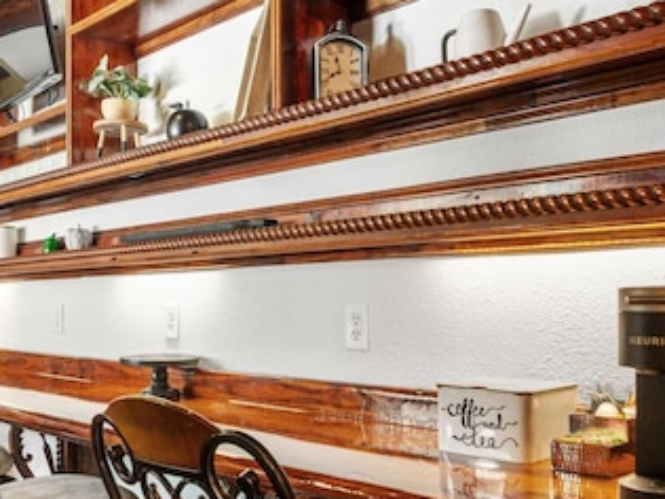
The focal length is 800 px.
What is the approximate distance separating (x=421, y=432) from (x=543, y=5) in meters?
0.93

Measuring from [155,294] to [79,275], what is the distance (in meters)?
0.50

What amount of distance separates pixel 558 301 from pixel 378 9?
2.87 feet

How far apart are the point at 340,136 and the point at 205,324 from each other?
79 cm

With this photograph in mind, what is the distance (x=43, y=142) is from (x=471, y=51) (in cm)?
214

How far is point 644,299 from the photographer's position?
119 centimetres

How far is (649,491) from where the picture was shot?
3.74 feet

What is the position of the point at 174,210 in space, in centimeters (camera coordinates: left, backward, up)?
(52, -259, 13)

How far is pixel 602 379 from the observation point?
5.17 ft

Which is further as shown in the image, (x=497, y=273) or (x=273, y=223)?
(x=273, y=223)

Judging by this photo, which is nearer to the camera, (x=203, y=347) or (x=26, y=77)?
(x=203, y=347)

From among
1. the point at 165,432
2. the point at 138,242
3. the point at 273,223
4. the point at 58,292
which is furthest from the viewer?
the point at 58,292

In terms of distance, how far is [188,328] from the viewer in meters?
2.50

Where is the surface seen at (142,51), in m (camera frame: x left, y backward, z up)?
(0.68, -2.84, 0.70)

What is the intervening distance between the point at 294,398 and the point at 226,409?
0.19m

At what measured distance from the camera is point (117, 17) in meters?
2.63

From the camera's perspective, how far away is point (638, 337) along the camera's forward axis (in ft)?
3.92

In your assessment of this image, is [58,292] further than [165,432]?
Yes

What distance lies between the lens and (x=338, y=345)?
205 centimetres

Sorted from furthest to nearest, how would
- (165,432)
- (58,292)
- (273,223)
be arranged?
(58,292) > (273,223) > (165,432)

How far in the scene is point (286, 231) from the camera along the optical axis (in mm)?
1923

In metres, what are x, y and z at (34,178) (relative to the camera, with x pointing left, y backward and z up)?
(1.06, -2.77, 0.25)

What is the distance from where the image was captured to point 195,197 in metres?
2.52
